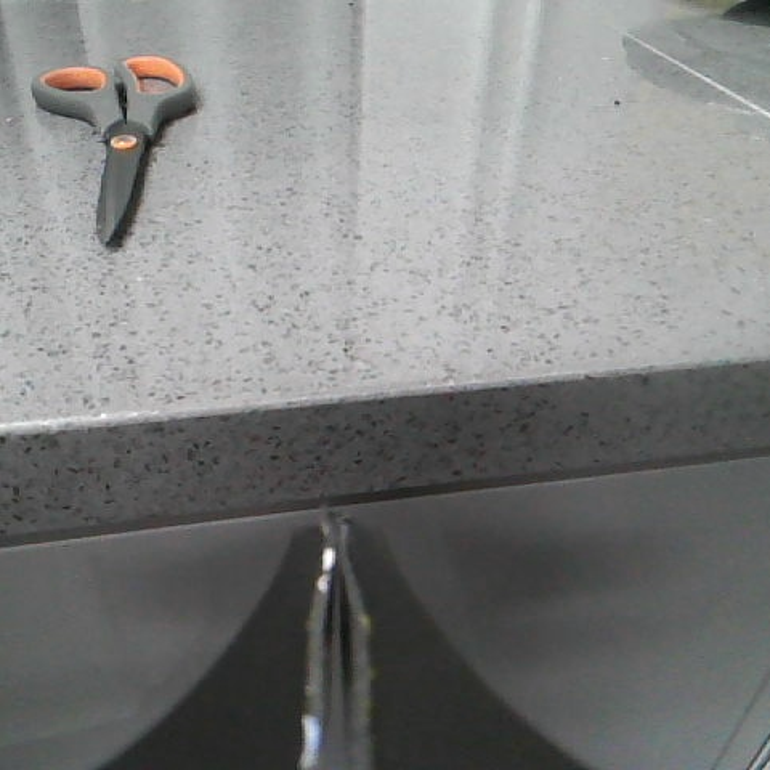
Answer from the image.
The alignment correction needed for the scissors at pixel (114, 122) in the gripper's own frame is 9.8 centimeters to the left and 4.9 centimeters up.
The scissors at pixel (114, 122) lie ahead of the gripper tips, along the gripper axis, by 27.6 centimeters.
